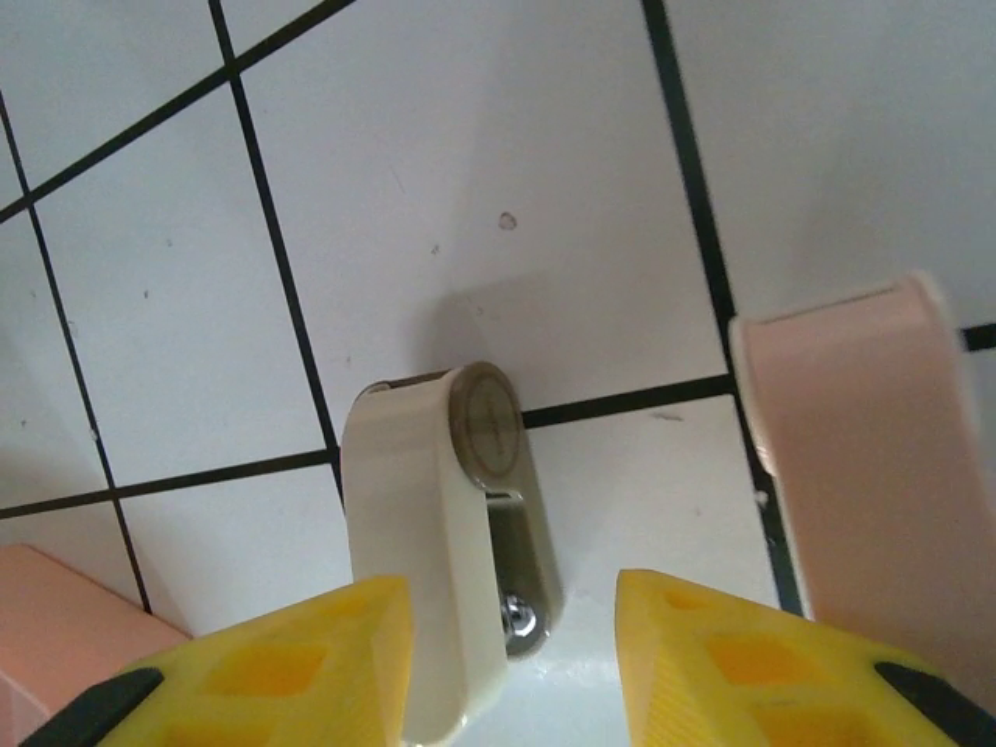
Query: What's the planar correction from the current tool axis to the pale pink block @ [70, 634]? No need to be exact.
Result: 13 centimeters left and 8 centimeters down, roughly.
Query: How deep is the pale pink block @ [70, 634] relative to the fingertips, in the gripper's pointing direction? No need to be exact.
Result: About 6 centimeters, forward only.
